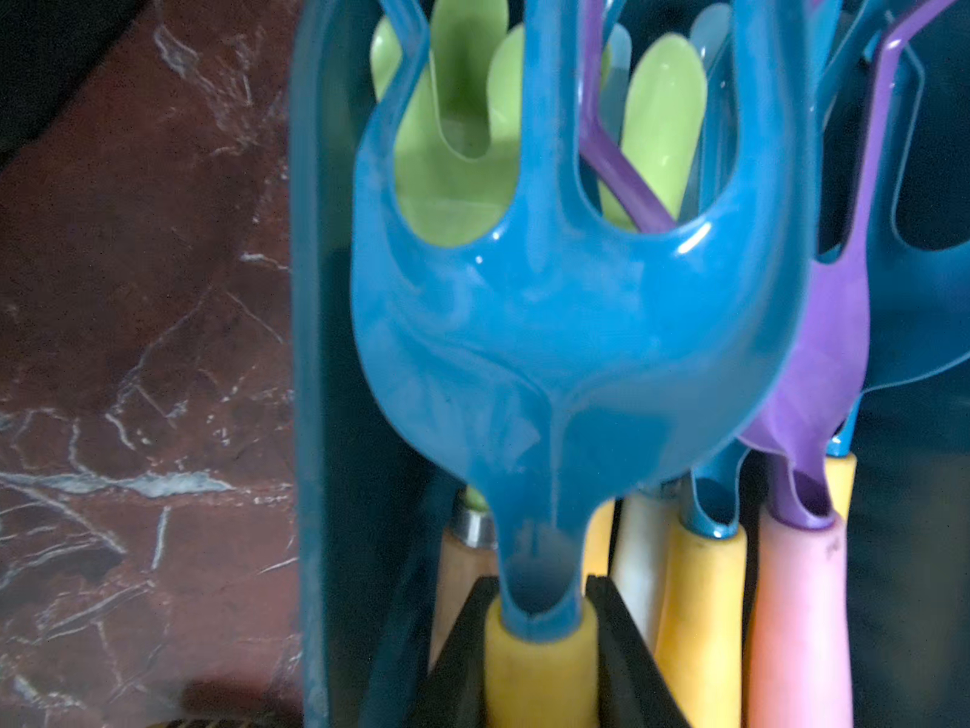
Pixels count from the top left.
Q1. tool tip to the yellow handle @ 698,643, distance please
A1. 1.6 inches

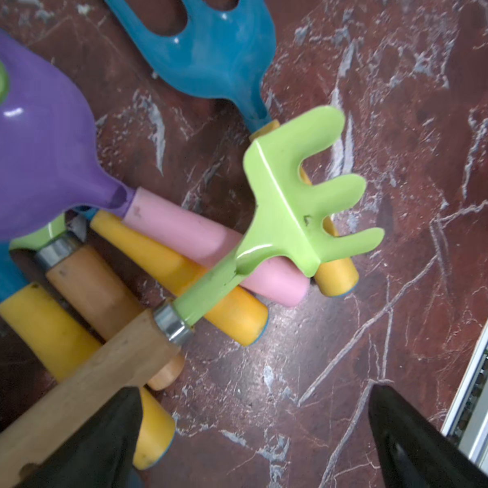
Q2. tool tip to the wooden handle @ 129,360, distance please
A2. 2.1 inches

